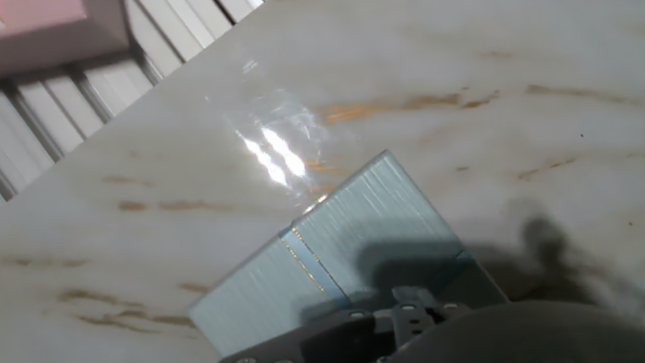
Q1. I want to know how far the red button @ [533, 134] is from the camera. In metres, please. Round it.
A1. I can't answer that: there isn't a red button in the photo.

Q2. Point to the ribboned blue lid.
A2. [342, 250]

Q3. The spot at pixel [217, 57] — depth? In metres, please. Round it.
A3. About 0.36 m.

